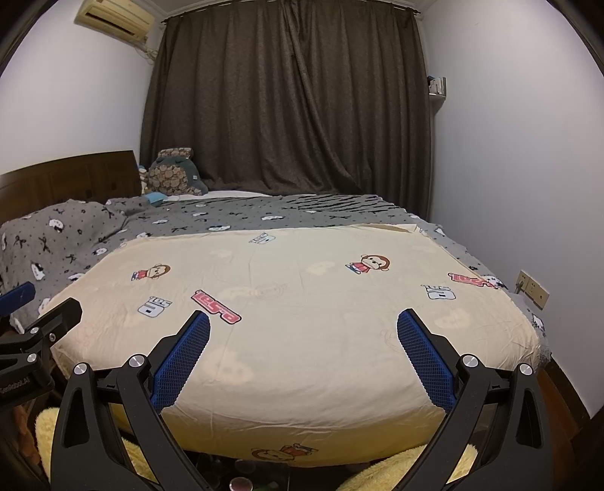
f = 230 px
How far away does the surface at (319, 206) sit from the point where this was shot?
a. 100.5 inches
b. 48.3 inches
b

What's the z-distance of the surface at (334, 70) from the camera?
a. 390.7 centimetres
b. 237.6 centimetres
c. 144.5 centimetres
c

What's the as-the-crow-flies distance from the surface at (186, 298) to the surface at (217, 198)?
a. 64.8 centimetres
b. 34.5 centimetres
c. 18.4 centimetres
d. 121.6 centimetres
d

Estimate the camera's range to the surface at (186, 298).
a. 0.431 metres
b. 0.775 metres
a

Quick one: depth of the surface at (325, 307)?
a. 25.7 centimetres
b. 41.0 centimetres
b

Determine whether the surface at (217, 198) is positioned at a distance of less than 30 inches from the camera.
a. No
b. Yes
a

